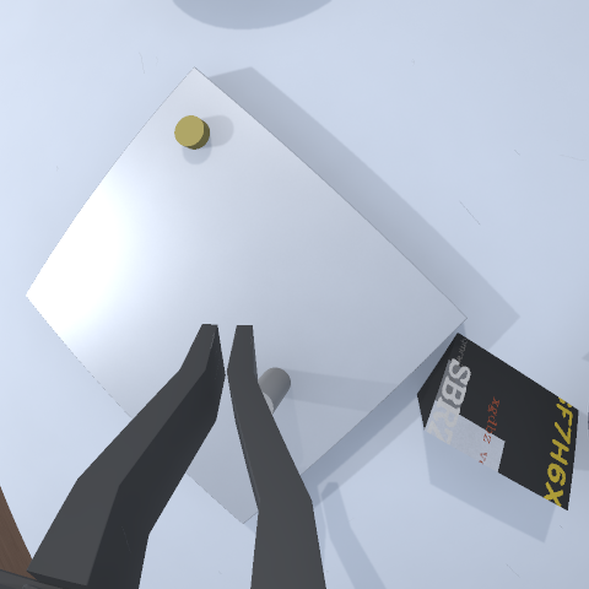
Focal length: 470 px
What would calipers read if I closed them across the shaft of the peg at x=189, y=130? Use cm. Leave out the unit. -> 1.3
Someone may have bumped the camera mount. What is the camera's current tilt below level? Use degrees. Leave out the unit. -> 78
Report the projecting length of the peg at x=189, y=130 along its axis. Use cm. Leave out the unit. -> 0.7
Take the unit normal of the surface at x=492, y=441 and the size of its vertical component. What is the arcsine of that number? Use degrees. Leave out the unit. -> 37
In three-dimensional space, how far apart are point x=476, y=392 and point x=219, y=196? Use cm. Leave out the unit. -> 12.6
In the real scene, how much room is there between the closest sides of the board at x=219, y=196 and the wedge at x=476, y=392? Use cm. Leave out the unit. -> 0.5
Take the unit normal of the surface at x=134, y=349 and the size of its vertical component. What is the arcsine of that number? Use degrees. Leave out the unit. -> 90
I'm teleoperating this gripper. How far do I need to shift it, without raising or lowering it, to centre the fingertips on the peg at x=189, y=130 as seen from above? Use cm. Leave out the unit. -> 8.2
